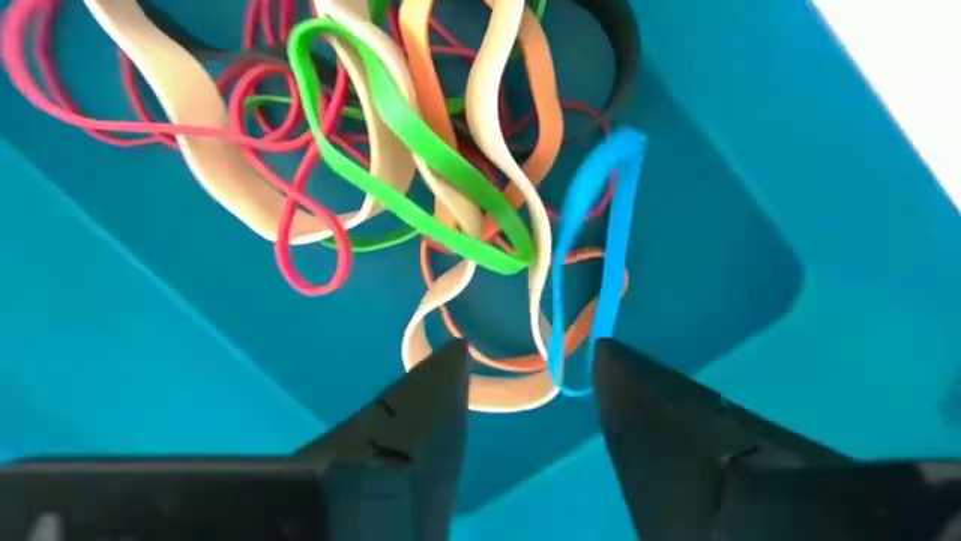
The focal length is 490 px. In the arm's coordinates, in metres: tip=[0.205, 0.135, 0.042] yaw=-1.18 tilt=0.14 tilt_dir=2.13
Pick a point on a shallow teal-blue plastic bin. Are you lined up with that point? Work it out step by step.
Shallow teal-blue plastic bin: pixel (171, 358)
Where the gripper would land: (533, 309)
Gap right in the image ≈ -0.120 m
Gap up in the image ≈ -0.028 m
Image right, in the arm's axes = (cos(yaw), sin(yaw)) = (cos(-1.18), sin(-1.18)) = (0.381, -0.925)
Image up, in the arm's axes = (-sin(yaw), cos(yaw)) = (0.925, 0.381)
Move = gap right * image right + gap up * image up = -0.120 * (0.381, -0.925) + (-0.028) * (0.925, 0.381) = (-0.072, 0.100) m
Goal = tip + move = (0.205, 0.135) + (-0.072, 0.100) = (0.133, 0.235) m
Length of the move = sqrt((-0.072)^2 + 0.100^2) = 0.123 m
Lined up (within 0.02 m)? 0.123 >= 0.02, so no
